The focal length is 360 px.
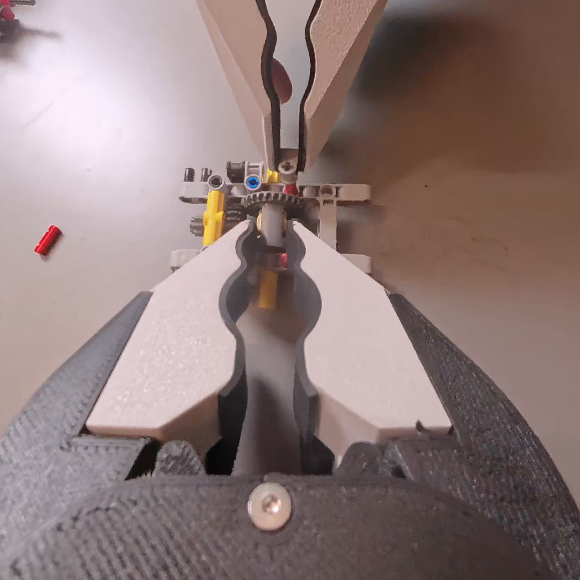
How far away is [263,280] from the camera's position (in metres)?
0.15

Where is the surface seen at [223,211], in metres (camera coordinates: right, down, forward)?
(-0.029, -0.034, 0.151)

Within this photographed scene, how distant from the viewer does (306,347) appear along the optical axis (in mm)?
82

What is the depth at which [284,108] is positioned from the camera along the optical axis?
192 mm

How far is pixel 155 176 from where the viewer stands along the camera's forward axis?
0.18 meters

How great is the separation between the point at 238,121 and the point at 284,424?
154 millimetres

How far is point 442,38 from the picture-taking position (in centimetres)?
19.9

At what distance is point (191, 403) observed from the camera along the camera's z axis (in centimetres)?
6.9

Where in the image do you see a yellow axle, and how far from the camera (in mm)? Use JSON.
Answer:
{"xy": [268, 287], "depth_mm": 149}

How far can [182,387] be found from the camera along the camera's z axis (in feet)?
0.23

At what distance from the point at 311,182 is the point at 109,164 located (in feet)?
0.36

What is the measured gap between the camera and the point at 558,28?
0.20 m

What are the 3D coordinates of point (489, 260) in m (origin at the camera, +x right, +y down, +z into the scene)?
(0.089, -0.014, 0.167)

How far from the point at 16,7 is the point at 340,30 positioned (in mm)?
249

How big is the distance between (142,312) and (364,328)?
5.4 cm

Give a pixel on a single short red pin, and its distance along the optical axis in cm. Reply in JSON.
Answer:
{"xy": [48, 240], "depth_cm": 17.1}
